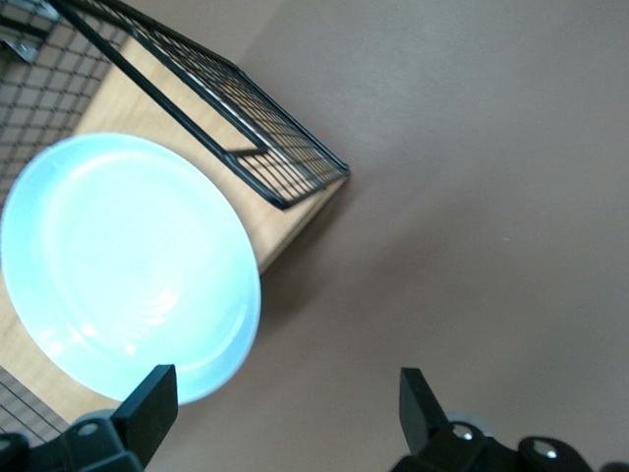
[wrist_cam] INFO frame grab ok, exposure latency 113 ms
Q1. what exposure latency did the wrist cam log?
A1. The log shows an exposure latency of 113 ms.

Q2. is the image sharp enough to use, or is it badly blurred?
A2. fairly sharp, usable

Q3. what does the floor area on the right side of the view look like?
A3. It's a smooth, plain grey-brown surface with nothing lying on it.

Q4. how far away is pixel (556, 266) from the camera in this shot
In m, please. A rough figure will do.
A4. Roughly 0.37 metres.

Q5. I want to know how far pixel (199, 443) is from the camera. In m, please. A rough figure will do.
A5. That's 0.50 metres.

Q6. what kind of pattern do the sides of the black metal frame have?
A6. wire mesh grid

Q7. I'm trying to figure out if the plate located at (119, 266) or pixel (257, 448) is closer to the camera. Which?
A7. The plate located at (119, 266) is closer.

